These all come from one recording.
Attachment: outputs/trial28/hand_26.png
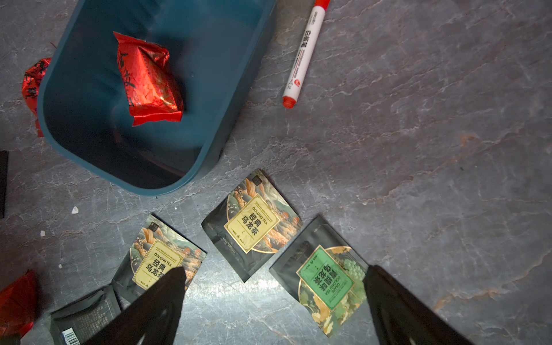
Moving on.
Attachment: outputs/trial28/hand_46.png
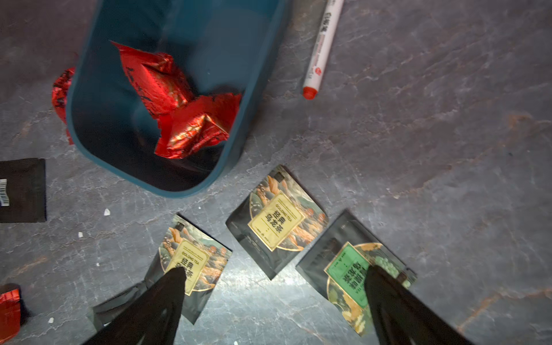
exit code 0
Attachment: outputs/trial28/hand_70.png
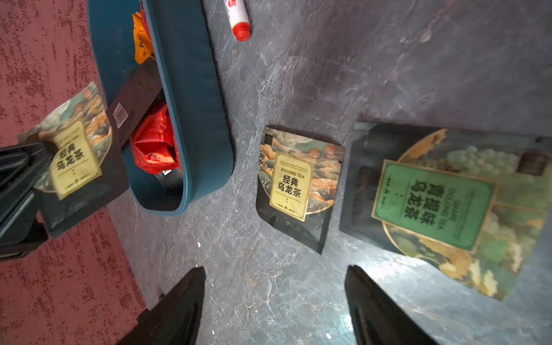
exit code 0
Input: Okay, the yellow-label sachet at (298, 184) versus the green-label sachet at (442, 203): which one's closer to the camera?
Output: The green-label sachet is closest.
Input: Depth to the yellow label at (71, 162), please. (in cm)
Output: It's 14.7 centimetres away.
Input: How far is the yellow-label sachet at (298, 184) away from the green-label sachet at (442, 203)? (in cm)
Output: approx 9.4 centimetres
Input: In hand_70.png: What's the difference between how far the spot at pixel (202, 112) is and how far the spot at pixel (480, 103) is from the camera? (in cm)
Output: The spot at pixel (202, 112) is 8.0 centimetres farther back.
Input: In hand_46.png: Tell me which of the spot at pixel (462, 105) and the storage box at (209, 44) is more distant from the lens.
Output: The storage box at (209, 44), I'd say.
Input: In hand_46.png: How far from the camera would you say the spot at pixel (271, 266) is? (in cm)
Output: I'd say 21.2 centimetres.
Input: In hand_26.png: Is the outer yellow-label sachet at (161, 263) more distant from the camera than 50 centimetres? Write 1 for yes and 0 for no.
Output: 0
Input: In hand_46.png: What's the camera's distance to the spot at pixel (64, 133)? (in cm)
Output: Around 25.8 centimetres.
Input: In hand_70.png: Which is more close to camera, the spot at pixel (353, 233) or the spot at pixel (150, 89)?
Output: I'd say the spot at pixel (353, 233).
